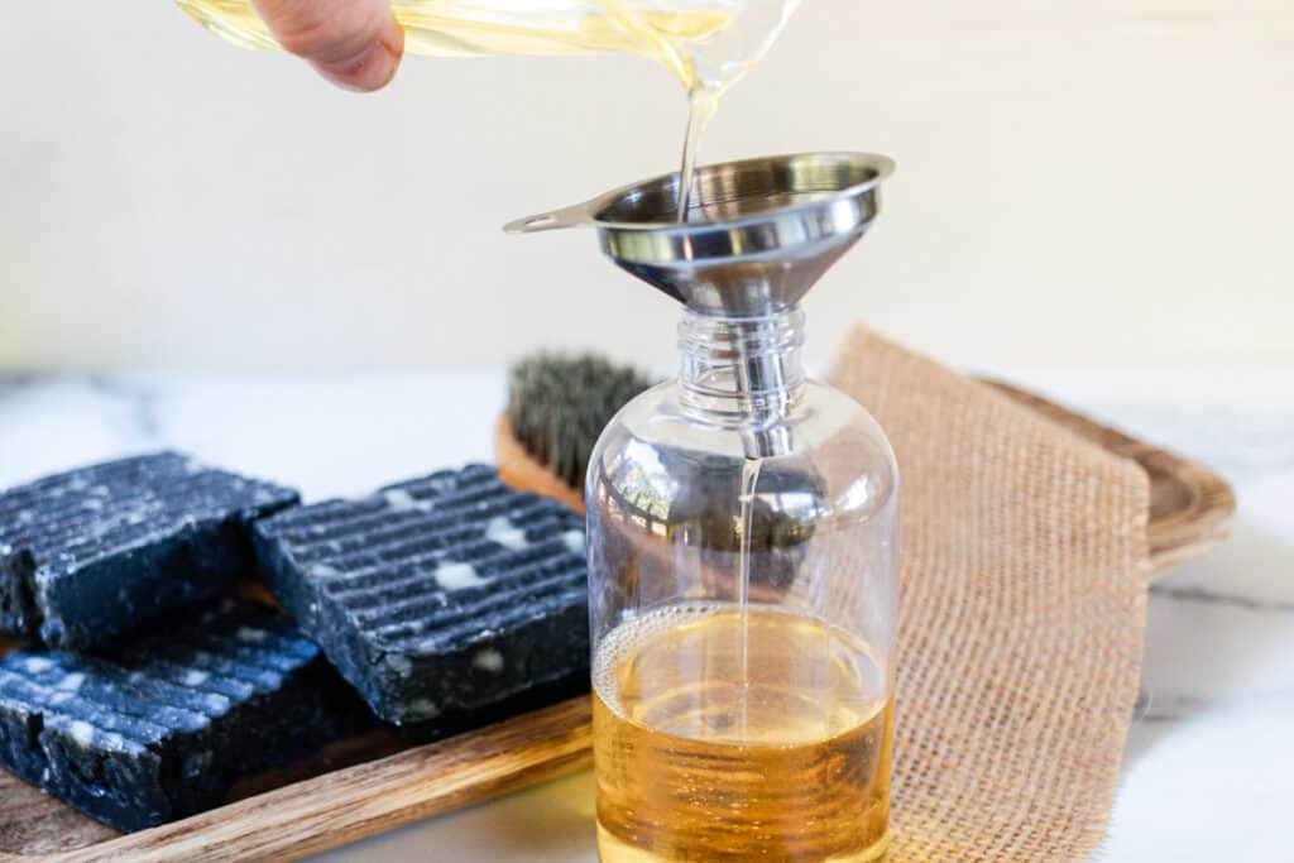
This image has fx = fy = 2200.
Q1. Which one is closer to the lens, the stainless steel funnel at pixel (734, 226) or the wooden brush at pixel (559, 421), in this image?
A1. The stainless steel funnel.

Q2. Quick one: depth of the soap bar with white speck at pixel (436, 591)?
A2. 51 cm.

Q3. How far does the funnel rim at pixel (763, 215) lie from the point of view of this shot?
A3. 40 cm.

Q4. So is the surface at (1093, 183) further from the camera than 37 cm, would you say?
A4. Yes.

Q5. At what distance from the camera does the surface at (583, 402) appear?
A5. 62 cm.

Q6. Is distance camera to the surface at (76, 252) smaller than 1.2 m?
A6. Yes.

